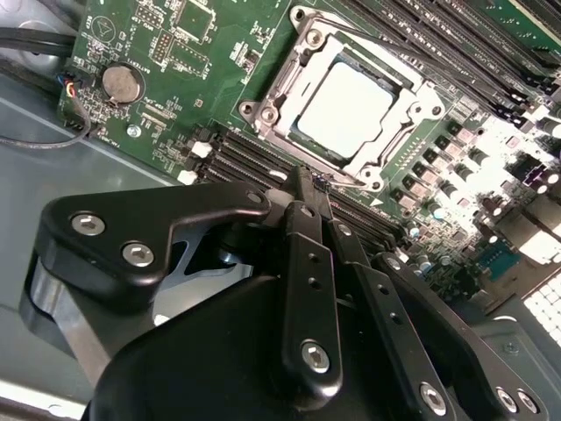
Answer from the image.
At what distance from the camera does the spot at [280, 378] appear (millimetres)? No need to be exact. Write numbers in words. Sixty-one millimetres
Tell me the distance from the viewpoint to the spot at [530, 339]. [millimetres] No need to be exact. Write numbers in words. Two hundred six millimetres
I need to know which of the spot at [190, 168] and the spot at [348, 208] is farther from the camera. The spot at [348, 208]
Estimate, in the real 3D scene, the distance from the spot at [190, 168] to the spot at [280, 378]. [millimetres] No need to be exact. Write numbers in words. One hundred fifty-six millimetres
